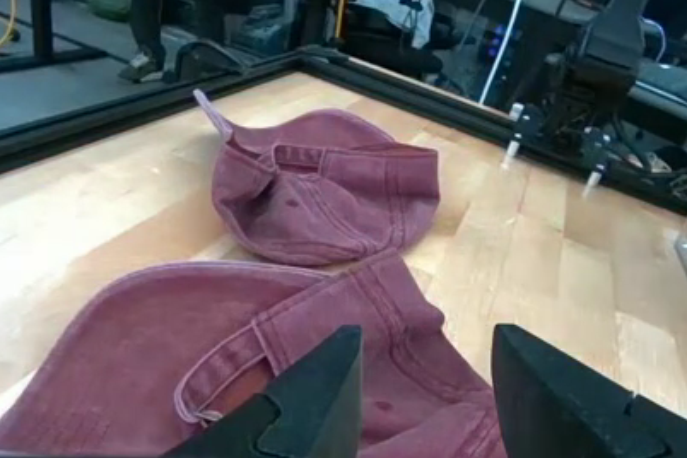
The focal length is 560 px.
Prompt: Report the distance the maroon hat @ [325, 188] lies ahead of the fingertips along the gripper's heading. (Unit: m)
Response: 0.330

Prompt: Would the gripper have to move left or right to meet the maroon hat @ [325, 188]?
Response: left

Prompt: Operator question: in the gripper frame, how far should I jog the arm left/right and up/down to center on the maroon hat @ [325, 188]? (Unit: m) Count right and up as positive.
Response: -0.055, -0.044

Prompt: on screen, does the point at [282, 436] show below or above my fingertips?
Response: below

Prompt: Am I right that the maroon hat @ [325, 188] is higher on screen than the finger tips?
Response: yes

